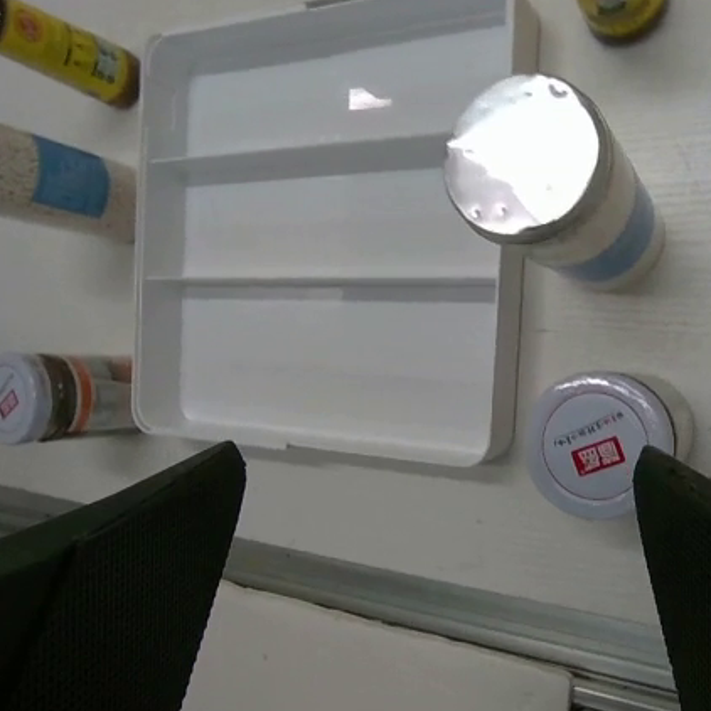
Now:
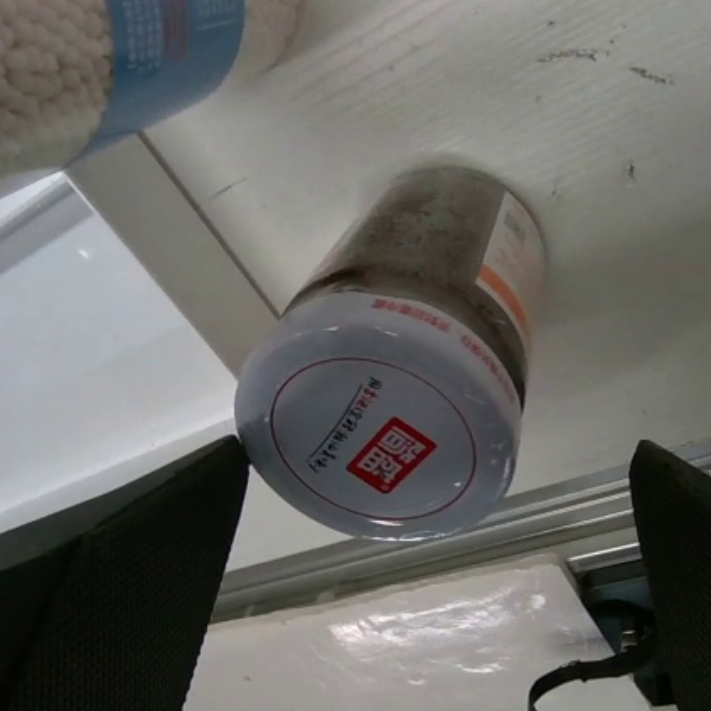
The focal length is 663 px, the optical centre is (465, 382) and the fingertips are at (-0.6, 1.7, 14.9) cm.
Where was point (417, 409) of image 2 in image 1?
[627, 439]
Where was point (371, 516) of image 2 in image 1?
[562, 485]
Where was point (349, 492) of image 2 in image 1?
[562, 466]
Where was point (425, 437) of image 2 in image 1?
[623, 454]
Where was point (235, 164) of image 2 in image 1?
[555, 321]
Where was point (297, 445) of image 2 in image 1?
[557, 428]
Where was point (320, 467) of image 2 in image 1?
[559, 445]
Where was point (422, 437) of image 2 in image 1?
[621, 453]
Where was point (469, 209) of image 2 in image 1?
[674, 398]
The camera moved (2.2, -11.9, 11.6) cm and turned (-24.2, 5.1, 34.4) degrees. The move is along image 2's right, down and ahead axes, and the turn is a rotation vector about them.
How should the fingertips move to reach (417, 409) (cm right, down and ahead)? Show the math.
Match in image 1: (627, 439)
Lens distortion: small
With the camera's turn undone = (627, 439) rotated by (24.2, -5.1, -34.4) degrees = (497, 75)
Shift in y = 75 - 409 = -334 px
Pixels from centre = 75 - 382 = -307 px
Depth = (focal length * move down - pixels from centre * move ahead) / shift = (663 * (-11.9) - (-307) * 11.6) / (-334) = (-7889.7 - (-3561.2)) / (-334) = -4328.5 / (-334) = 13.0 cm
Right of the camera = (x - centre x) * depth / focal length = (417 - 465) * 13.0 / 663 = -0.9 cm
Down from the camera = (y - centre y) * depth / focal length = (409 - 382) * 13.0 / 663 = 0.5 cm
From the fingertips = (right, down, depth) - fingertips = (-0.9, 0.5, 13.0) - (-0.6, 1.7, 14.9) = (-0.3, -1.2, -1.9) cm
Between the fingers? no
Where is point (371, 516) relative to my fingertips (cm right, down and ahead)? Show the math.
Match in image 1: (562, 485)
Lens distortion: small
With the camera's turn undone = (562, 485) rotated by (24.2, -5.1, -34.4) degrees = (465, 158)
Shift in y = 158 - 516 = -358 px
Pixels from centre = 158 - 382 = -224 px
Depth = (focal length * move down - pixels from centre * move ahead) / shift = (663 * (-11.9) - (-224) * 11.6) / (-358) = (-7889.7 - (-2598.4)) / (-358) = -5291.3 / (-358) = 14.8 cm
Right of the camera = (x - centre x) * depth / focal length = (371 - 465) * 14.8 / 663 = -2.1 cm
Down from the camera = (y - centre y) * depth / focal length = (516 - 382) * 14.8 / 663 = 3.0 cm
From the fingertips = (right, down, depth) - fingertips = (-2.1, 3.0, 14.8) - (-0.6, 1.7, 14.9) = (-1.5, 1.3, -0.1) cm
Between the fingers? yes
